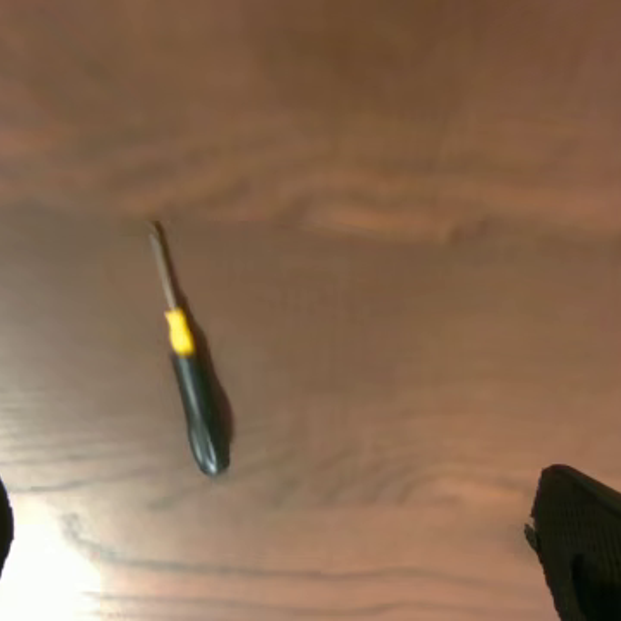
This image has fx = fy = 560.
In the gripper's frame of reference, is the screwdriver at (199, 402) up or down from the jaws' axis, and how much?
down: 11.1 centimetres
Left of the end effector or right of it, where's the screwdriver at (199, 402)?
left
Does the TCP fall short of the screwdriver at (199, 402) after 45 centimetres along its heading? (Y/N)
N
